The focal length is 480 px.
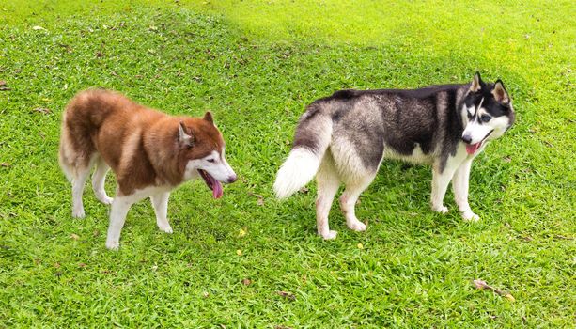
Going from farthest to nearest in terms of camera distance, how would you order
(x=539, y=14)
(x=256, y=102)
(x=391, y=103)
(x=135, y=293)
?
(x=539, y=14), (x=256, y=102), (x=391, y=103), (x=135, y=293)

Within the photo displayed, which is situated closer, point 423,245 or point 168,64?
point 423,245

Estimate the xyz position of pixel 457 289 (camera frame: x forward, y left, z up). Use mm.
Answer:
(4430, -1568, -1154)

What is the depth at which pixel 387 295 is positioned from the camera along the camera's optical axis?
4.33 metres

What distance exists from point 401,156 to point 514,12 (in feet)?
26.3

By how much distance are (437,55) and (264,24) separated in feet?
12.2

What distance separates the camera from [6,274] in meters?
4.46

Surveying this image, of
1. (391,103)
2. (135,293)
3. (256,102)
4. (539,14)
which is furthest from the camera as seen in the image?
(539,14)

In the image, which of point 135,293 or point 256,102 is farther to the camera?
point 256,102

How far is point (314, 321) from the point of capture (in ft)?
13.5

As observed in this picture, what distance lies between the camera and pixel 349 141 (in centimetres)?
481

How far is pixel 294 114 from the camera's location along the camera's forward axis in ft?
24.1

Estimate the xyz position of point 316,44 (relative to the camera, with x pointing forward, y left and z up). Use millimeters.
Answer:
(9523, -562, 2388)

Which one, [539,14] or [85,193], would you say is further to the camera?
[539,14]

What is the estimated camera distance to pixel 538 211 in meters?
5.53

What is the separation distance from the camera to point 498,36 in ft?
32.9

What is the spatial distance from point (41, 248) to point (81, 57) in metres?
4.93

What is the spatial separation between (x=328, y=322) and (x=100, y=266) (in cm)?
227

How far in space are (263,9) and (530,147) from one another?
6964 mm

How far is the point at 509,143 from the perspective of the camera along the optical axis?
264 inches

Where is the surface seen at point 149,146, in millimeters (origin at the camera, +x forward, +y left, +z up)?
(4359, 1260, 167)

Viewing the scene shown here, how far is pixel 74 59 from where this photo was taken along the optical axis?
8.62 metres

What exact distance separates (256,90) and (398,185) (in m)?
3.11
